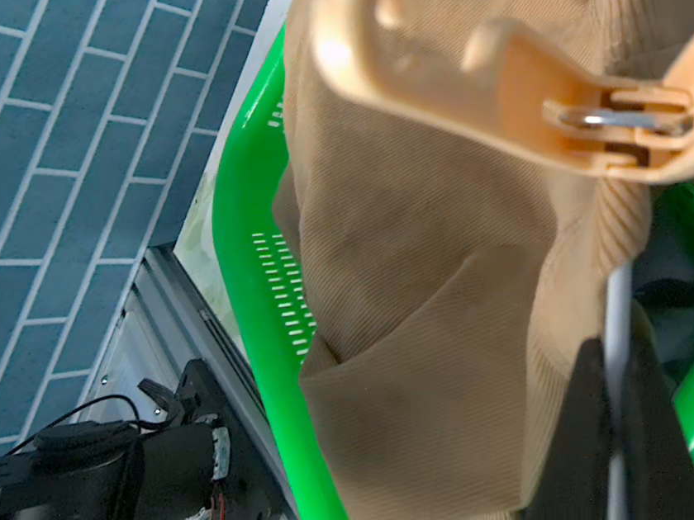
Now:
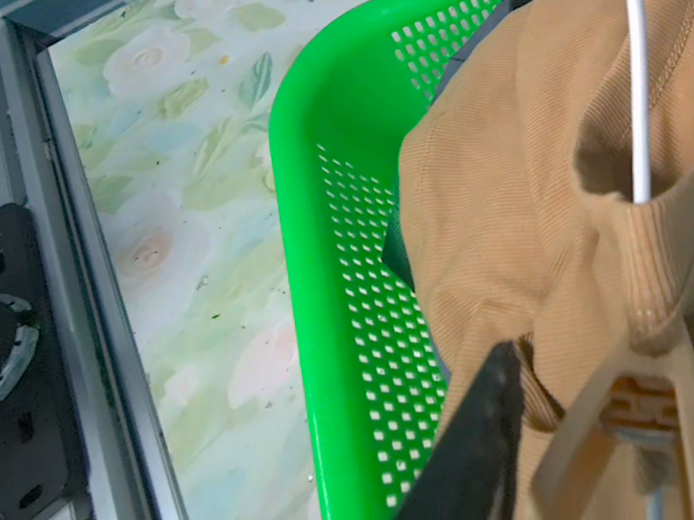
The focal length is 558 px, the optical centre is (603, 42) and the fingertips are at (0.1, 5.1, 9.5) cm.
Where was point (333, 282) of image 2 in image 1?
[275, 323]
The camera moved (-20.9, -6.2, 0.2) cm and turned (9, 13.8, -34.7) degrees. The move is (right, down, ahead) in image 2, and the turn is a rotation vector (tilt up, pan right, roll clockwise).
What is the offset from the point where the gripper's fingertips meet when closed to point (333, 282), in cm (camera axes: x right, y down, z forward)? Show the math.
Same point in image 1: (275, 323)
Lens distortion: small
Without the rotation = (275, 323) rotated by (-9, -13.8, 34.7) degrees = (-151, 149)
Shift in x = -151 − 333 = -484 px
Pixels from centre = -151 − 603 = -754 px
Depth = (focal length × move right − pixels from centre × move ahead) / shift = (558 × (-20.9) − (-754) × 0.2) / (-484) = (-11662.2 − (-150.8)) / (-484) = -11511.4 / (-484) = 23.8 cm
Right of the camera ≈ -11.6 cm
Down from the camera ≈ 9.6 cm
Offset = (right, down, depth) − fingertips = (-11.6, 9.6, 23.8) − (0.1, 5.1, 9.5) = (-11.7, 4.5, 14.3) cm
Would the fingertips close on that exact spot? no
